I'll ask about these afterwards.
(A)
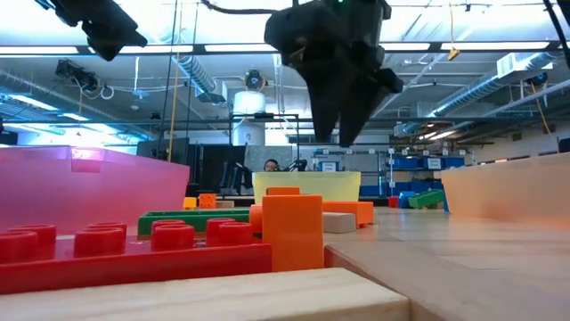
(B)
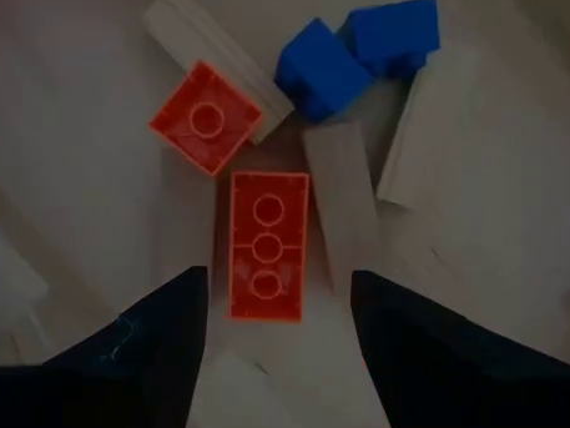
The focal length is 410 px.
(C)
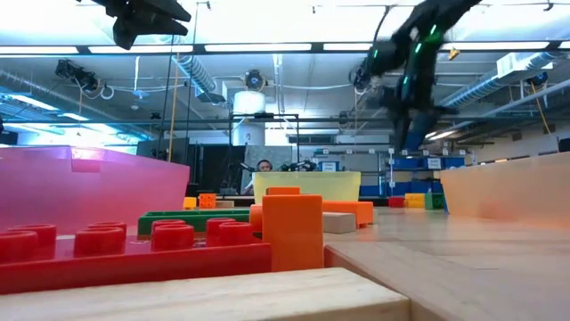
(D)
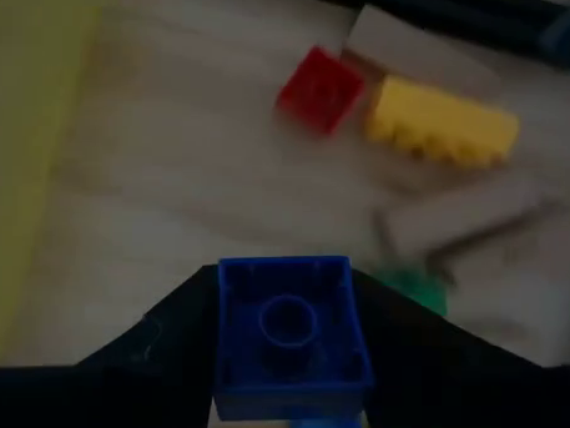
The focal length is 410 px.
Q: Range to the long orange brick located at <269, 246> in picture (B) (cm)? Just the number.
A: 17.2
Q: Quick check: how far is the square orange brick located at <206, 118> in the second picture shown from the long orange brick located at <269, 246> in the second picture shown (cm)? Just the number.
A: 5.9
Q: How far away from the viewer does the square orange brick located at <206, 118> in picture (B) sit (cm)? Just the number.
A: 14.8
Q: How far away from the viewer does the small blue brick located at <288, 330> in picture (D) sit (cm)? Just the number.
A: 9.1
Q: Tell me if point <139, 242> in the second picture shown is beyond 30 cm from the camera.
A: no
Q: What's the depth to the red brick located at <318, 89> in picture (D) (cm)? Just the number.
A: 19.8
